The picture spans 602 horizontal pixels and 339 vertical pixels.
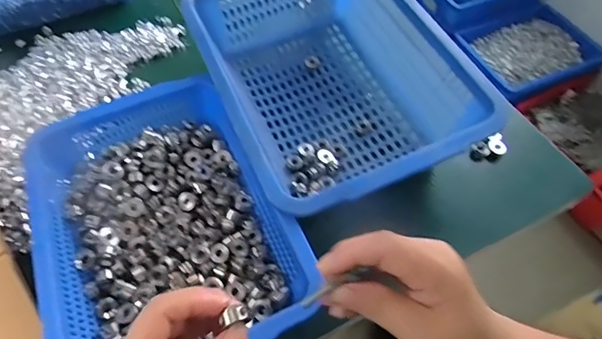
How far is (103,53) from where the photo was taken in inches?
25.18

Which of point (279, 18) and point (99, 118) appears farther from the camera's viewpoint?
point (279, 18)

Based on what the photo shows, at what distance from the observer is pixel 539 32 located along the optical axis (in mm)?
1550

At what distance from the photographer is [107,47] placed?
2.124 ft

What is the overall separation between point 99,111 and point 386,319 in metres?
0.392

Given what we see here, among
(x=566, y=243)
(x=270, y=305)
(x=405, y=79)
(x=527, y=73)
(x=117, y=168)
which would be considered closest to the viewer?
(x=270, y=305)

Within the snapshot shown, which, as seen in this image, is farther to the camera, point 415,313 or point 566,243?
point 566,243

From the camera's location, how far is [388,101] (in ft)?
1.922

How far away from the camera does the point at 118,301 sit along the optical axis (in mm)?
414

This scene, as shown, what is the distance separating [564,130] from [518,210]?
94.2 cm

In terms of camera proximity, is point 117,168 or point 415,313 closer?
point 415,313

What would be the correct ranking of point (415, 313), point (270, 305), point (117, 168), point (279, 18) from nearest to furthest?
1. point (415, 313)
2. point (270, 305)
3. point (117, 168)
4. point (279, 18)

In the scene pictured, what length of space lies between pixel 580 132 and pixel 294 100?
1.104 metres

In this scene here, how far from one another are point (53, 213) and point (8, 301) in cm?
8.9

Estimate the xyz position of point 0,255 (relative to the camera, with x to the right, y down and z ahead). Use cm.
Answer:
(-30.5, 8.6, 41.5)

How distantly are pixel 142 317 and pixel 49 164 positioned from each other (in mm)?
286

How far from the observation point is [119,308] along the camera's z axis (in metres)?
0.410

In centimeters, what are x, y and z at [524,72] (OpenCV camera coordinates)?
(76.4, -33.6, 149.0)

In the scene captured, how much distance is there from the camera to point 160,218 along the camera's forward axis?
1.503ft

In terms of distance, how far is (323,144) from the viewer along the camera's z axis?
0.551m

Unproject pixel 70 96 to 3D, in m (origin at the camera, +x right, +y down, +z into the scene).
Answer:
(-0.329, -0.104, 0.579)

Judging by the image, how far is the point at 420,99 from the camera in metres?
0.544

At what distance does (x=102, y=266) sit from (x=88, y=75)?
32.3 centimetres
